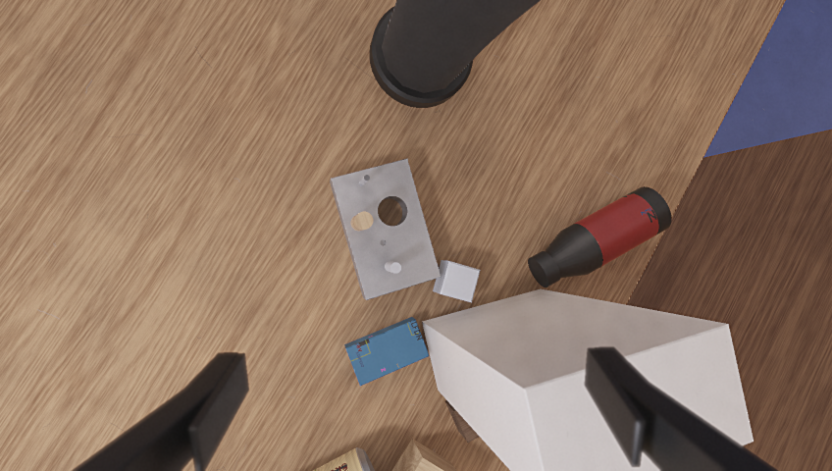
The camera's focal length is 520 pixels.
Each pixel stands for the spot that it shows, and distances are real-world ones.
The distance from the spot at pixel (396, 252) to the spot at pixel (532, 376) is 19.8 cm.
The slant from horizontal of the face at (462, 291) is 0°.
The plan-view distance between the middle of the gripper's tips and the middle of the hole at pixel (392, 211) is 7.4 cm.
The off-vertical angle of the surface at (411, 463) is 0°.
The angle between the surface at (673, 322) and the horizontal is 90°.
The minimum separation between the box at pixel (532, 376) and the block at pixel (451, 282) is 1.0 cm.
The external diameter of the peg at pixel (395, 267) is 0.9 cm.
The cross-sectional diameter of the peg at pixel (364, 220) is 1.3 cm.
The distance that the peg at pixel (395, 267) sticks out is 3.1 cm.
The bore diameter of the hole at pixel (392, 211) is 2.5 cm.
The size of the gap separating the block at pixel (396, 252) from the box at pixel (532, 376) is 3.6 cm.
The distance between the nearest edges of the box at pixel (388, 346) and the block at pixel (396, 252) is 2.9 cm.
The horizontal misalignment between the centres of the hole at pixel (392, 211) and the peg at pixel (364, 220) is 3.0 cm.
